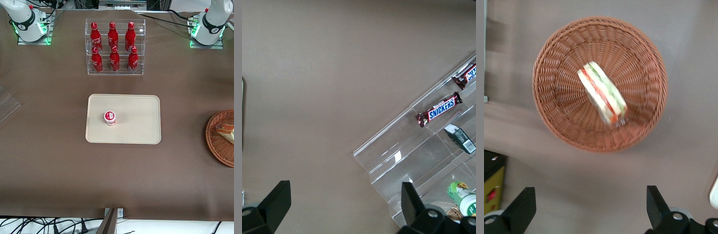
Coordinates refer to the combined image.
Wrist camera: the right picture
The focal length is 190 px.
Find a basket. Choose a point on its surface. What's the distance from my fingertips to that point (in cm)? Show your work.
Where the fingertips would meet: pixel (589, 180), depth ≈ 16.3 cm
Basket: pixel (564, 132), depth ≈ 45.3 cm
Ahead = object depth − fingertip depth = 45.3 − 16.3 = 29.0 cm
Right of the fingertips ≈ -8.3 cm
Down from the fingertips ≈ -2.2 cm
Distance = √(ahead² + right² + down²) = √(29.0² + (-8.3)² + (-2.2)²) = 30.2 cm
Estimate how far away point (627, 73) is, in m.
0.439
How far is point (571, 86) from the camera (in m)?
0.454
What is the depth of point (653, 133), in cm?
48.6
